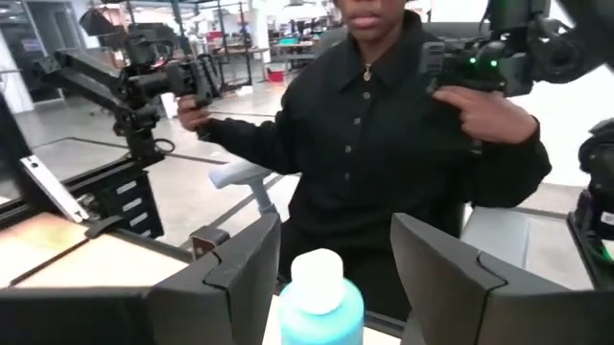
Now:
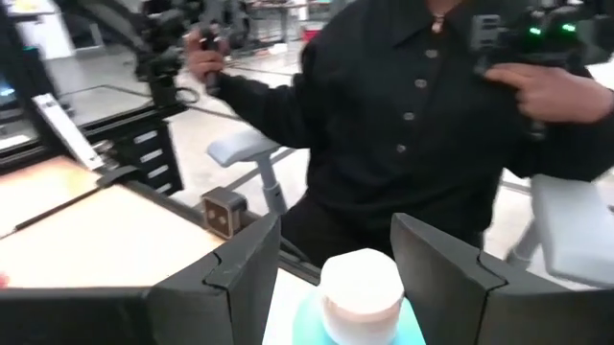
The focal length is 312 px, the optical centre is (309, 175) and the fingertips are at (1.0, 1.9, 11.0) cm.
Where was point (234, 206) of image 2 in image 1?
[220, 240]
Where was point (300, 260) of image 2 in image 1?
[282, 280]
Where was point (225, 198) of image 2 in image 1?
[211, 235]
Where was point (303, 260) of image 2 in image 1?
[284, 279]
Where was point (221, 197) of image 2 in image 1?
[207, 234]
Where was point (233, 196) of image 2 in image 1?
[218, 232]
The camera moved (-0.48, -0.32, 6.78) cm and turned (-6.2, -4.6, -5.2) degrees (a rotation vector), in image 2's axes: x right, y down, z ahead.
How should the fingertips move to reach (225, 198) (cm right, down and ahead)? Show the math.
Match in image 1: (211, 235)
Lens distortion: small, but there's too little parallax to triangulate reliably
Estimated depth: about 34.7 cm
Right of the camera = (x - centre x) * depth / focal length = (225 - 309) * 34.7 / 312 = -9.3 cm
Down from the camera = (y - centre y) * depth / focal length = (198 - 175) * 34.7 / 312 = 2.6 cm
From the fingertips = (right, down, depth) - fingertips = (-9.3, 2.6, 34.7) - (1.0, 1.9, 11.0) = (-10.3, 0.7, 23.7) cm
Between the fingers? no
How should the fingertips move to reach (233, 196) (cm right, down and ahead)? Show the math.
Match in image 1: (218, 232)
Lens distortion: small
Without the rotation = (218, 232) rotated by (6.2, 4.6, 5.2) degrees = (242, 190)
Shift in x = 242 - 233 = 9 px, too small to triangulate
Estimated depth: about 35.1 cm
Right of the camera = (x - centre x) * depth / focal length = (233 - 309) * 35.1 / 312 = -8.5 cm
Down from the camera = (y - centre y) * depth / focal length = (196 - 175) * 35.1 / 312 = 2.4 cm
From the fingertips = (right, down, depth) - fingertips = (-8.5, 2.4, 35.1) - (1.0, 1.9, 11.0) = (-9.5, 0.5, 24.1) cm
Between the fingers? no
